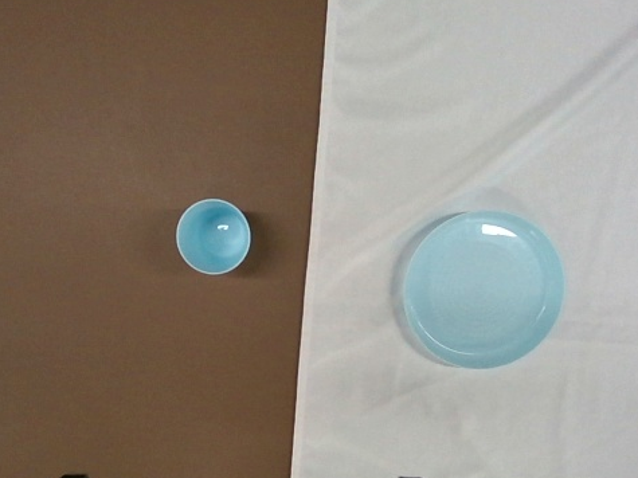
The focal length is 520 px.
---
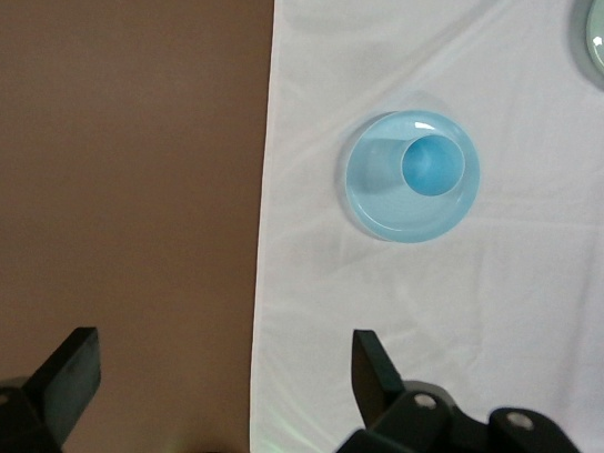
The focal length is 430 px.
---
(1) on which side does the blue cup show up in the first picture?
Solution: Left.
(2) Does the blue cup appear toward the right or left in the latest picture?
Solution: Right.
